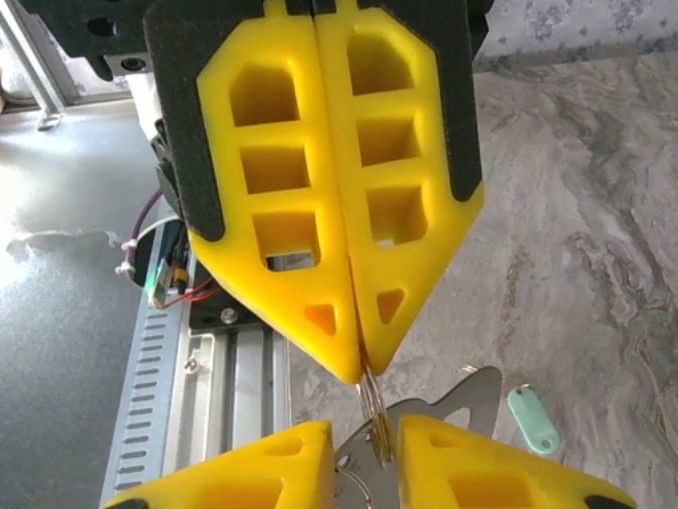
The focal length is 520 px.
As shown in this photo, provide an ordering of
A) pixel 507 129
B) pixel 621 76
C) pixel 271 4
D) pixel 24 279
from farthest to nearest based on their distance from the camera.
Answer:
pixel 621 76
pixel 507 129
pixel 24 279
pixel 271 4

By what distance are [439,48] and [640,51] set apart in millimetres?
818

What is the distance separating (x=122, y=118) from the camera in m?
0.669

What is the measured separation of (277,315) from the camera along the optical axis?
3.41 inches

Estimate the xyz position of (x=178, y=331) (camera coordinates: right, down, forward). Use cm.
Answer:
(-13.5, 6.5, 44.6)

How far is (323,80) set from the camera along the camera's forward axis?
83 mm

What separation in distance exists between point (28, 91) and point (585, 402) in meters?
0.755

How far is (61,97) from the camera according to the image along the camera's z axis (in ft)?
2.275

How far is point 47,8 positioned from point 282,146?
5.5 centimetres

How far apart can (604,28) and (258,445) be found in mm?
808

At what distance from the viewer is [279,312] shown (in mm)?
87

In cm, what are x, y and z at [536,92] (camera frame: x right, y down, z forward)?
(24.6, -20.2, 63.1)

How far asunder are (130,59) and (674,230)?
49.6 cm

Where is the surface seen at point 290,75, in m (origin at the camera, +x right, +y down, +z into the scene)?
(-0.008, -0.029, 0.083)

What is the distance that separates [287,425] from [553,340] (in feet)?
0.706

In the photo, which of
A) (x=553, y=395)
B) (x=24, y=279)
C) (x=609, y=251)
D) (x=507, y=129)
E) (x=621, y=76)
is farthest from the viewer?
(x=621, y=76)

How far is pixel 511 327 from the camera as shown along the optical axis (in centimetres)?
41.5

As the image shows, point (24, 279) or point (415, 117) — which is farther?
point (24, 279)

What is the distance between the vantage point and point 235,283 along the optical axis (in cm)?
8.5

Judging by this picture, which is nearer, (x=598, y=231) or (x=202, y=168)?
(x=202, y=168)

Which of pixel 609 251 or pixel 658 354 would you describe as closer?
pixel 658 354

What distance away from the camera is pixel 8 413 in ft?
1.339

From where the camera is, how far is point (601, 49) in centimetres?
72.6
